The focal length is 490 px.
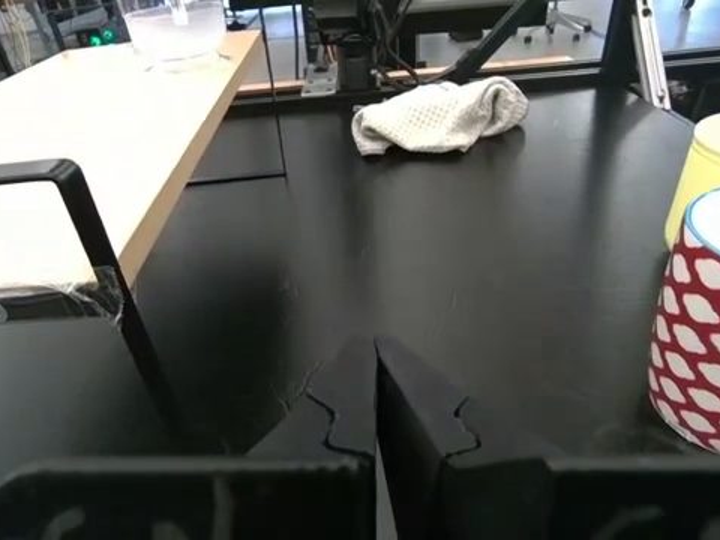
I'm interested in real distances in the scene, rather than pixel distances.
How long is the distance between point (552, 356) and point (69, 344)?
1.045 ft

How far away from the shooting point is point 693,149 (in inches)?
12.55

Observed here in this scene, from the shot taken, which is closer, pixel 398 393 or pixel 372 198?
pixel 398 393

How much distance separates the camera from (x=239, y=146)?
23.54 inches

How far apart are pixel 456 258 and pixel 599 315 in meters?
0.11

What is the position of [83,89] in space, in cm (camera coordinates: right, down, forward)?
(-19.4, -12.6, 32.6)

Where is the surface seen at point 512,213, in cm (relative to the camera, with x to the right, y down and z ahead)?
(13.0, -4.8, 42.7)

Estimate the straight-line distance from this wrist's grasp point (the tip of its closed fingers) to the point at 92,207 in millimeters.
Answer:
83

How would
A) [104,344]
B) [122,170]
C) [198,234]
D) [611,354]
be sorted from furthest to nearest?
[198,234] → [104,344] → [611,354] → [122,170]

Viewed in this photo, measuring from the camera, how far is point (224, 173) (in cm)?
53.9

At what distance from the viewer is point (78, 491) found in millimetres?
34

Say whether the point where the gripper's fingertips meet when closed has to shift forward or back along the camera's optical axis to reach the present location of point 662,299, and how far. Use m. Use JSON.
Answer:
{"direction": "forward", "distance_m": 0.127}

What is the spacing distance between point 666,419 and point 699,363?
49 mm

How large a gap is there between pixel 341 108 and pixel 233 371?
486 mm

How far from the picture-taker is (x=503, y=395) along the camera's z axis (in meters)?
0.27

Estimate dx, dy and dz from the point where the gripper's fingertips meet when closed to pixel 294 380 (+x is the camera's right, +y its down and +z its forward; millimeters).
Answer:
(-43, 46, 178)

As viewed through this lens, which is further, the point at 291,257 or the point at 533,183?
the point at 533,183

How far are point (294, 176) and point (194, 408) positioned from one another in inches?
12.02

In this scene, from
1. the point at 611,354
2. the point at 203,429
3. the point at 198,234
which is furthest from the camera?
the point at 198,234

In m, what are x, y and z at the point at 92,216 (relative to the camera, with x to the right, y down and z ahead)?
(-0.070, -0.014, 0.122)

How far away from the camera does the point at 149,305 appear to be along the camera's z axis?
0.36 metres

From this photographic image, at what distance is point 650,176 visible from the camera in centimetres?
46.3

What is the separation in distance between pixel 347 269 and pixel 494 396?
0.15 m

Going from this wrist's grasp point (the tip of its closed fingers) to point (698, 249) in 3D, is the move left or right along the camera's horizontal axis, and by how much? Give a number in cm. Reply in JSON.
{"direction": "right", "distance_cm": 13.2}

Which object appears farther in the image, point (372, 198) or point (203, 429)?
point (372, 198)

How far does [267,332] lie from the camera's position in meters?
0.33

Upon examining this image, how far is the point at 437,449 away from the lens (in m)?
0.06
